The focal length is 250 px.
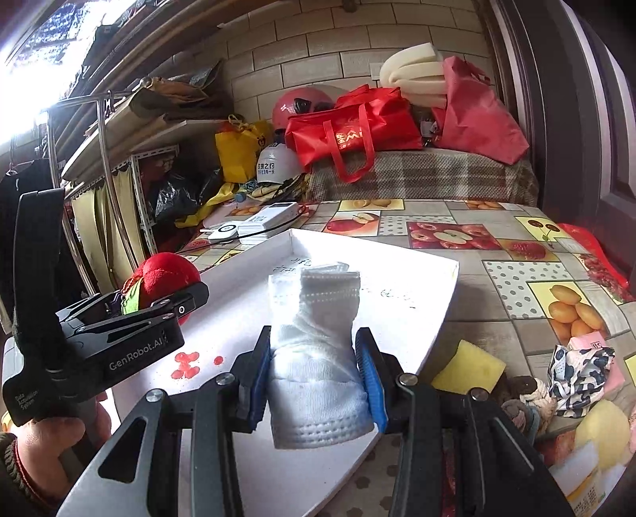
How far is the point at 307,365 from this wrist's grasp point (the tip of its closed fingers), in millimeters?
44

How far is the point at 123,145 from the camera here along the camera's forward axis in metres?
0.657

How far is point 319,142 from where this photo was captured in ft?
2.128

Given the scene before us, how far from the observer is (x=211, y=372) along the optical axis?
189 millimetres

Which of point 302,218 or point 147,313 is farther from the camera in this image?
point 302,218

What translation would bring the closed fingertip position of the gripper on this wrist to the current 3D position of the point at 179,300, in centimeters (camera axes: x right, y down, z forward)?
(-9.3, -1.6, 1.8)

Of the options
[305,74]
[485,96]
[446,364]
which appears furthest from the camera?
[305,74]

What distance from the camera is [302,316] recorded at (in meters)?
0.096

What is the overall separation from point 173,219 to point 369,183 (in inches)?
33.25

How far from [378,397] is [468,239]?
0.377m

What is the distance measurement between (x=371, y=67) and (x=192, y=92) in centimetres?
75.5

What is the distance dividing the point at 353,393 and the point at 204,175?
3.605 ft

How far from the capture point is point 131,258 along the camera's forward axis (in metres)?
0.753

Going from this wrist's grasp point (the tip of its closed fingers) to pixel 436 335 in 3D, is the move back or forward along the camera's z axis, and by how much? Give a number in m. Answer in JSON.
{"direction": "forward", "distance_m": 0.020}

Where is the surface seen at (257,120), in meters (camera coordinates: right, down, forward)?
(-0.272, -0.702, 0.982)

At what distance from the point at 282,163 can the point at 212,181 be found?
1.023 feet

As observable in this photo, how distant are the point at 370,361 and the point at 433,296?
0.615 ft

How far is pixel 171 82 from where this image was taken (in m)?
0.599

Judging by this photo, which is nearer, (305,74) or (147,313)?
(147,313)

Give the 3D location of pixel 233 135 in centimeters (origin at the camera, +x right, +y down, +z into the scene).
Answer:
(-30.7, -50.3, 78.6)

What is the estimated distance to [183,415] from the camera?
63 millimetres

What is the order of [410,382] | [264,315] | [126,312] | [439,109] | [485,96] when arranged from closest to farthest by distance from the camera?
[410,382], [126,312], [264,315], [485,96], [439,109]

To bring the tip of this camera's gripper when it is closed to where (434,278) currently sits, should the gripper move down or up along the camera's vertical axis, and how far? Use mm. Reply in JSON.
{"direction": "up", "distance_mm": 27}

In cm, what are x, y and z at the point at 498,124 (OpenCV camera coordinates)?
(50.0, -39.7, 43.9)

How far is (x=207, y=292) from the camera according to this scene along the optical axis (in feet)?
0.593

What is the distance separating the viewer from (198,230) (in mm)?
1008

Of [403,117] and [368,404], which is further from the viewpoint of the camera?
[403,117]
